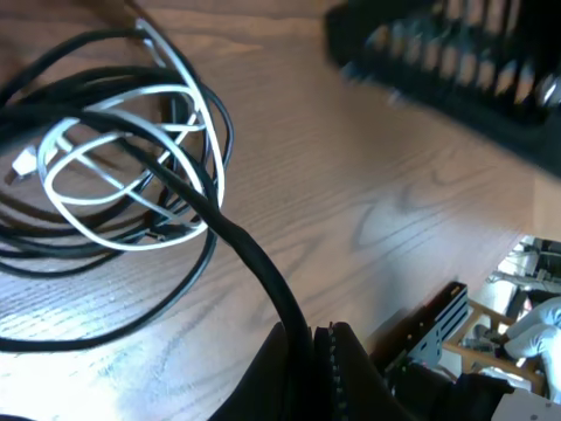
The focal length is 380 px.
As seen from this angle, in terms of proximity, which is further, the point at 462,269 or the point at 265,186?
the point at 462,269

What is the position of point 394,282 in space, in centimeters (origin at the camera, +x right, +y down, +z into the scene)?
(14.9, 9.3, 48.2)

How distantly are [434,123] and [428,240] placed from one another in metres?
0.161

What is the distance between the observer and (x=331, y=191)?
38.1 cm

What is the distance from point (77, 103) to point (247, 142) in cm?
12.3

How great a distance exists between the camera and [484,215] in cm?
63.0

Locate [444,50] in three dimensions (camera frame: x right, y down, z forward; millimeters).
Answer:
(47, -46, 104)

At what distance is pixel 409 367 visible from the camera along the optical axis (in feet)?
1.523

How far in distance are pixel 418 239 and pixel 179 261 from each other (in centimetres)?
33.8

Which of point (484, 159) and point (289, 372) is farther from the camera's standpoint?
point (484, 159)

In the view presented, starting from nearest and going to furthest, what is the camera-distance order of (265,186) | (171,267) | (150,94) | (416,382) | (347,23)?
1. (347,23)
2. (150,94)
3. (171,267)
4. (265,186)
5. (416,382)

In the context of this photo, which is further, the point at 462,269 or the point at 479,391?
the point at 462,269

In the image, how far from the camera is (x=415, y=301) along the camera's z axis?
1.724 ft

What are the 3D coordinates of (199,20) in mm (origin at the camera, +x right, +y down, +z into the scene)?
(-56, -133, 271)

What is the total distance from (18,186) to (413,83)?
220mm

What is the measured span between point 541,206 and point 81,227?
2.854ft

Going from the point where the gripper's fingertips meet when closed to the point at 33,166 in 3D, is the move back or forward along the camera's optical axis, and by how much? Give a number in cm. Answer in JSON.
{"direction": "forward", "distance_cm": 13.1}

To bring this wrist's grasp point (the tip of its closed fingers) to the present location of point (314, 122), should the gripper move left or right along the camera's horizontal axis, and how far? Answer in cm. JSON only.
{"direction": "right", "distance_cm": 2.5}

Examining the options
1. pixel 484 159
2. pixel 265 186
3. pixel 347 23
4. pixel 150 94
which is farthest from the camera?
pixel 484 159

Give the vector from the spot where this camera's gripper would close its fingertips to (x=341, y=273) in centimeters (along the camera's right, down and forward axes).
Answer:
(6.0, 3.5, 31.8)

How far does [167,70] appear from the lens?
10.06 inches

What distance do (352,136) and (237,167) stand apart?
140 mm

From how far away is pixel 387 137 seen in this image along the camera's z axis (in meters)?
0.425

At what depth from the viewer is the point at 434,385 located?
0.429 meters

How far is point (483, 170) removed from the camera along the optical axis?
598 mm

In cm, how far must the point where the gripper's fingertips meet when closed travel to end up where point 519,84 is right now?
9.2

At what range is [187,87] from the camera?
0.835ft
